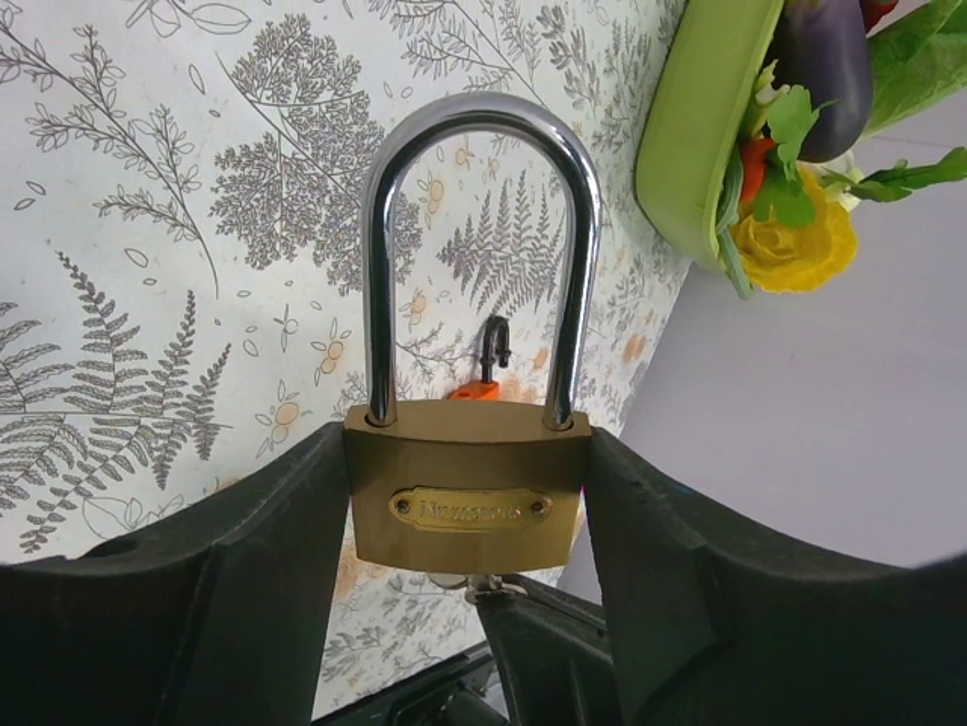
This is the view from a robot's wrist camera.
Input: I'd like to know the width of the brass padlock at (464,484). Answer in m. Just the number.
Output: 0.047
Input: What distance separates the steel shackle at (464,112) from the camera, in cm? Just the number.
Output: 10.7
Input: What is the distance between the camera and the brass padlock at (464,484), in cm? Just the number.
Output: 13.8
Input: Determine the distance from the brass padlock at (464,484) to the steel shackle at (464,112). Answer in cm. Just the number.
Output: 7.9
